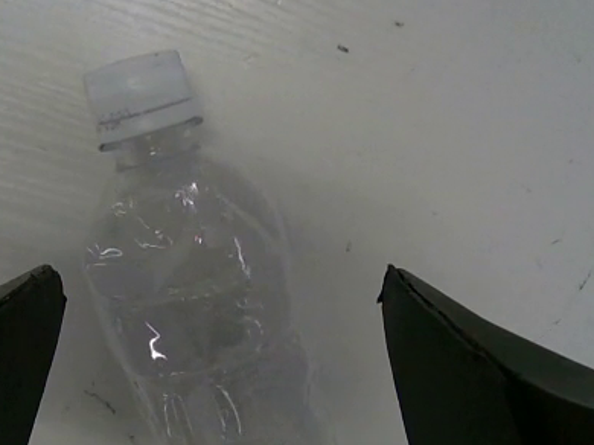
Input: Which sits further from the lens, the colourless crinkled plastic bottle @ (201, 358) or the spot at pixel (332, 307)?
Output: spot at pixel (332, 307)
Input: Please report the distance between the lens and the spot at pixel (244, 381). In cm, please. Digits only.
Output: 17.7
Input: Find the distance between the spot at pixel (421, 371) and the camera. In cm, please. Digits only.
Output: 12.0
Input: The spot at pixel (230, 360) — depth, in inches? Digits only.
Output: 6.9
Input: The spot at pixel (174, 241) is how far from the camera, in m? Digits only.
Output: 0.168
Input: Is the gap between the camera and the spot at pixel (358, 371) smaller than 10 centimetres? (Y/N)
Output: N
